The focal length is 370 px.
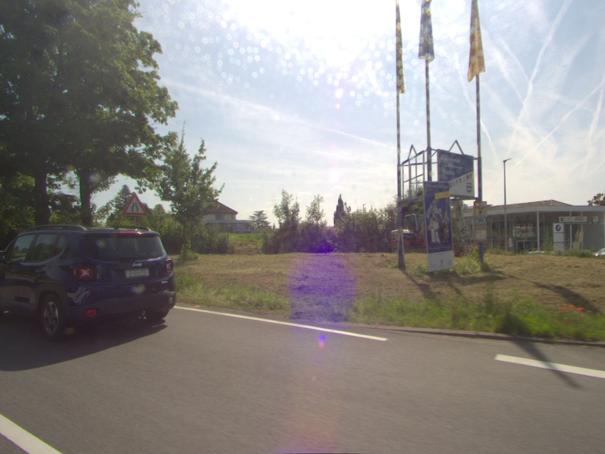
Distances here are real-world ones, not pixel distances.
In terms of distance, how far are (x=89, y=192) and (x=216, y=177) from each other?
44.5 feet

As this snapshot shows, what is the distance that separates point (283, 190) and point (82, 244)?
2461 centimetres

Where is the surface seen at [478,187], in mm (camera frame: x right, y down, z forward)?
(7054, -1506, 14455)

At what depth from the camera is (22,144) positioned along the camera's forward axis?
60.6ft

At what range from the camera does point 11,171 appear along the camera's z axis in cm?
2175

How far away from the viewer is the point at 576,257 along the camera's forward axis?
1520 cm

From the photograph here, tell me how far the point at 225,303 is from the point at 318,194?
21835 millimetres

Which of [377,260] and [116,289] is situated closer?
[116,289]

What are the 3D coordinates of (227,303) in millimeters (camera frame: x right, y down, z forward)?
(-1623, 1599, 8194)

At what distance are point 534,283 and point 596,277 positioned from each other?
8.19 feet

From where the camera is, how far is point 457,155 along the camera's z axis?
44.9 ft

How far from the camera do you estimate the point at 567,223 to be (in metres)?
49.8

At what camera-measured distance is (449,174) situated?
13.3 meters

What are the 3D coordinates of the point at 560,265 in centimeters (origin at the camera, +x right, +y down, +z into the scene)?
(964, 137, 1330)

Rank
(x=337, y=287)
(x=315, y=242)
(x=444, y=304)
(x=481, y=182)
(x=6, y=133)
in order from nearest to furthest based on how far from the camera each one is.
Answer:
(x=444, y=304) → (x=337, y=287) → (x=481, y=182) → (x=6, y=133) → (x=315, y=242)

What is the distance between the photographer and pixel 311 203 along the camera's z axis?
29.8 metres

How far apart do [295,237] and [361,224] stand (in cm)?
520

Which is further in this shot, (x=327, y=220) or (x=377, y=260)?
(x=327, y=220)

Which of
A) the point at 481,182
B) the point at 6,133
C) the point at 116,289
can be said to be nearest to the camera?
the point at 116,289

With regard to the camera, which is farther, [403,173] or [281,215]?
[281,215]

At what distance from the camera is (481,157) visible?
14.5 m

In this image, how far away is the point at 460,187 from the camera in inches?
538

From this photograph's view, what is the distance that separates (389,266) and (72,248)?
13.0 metres
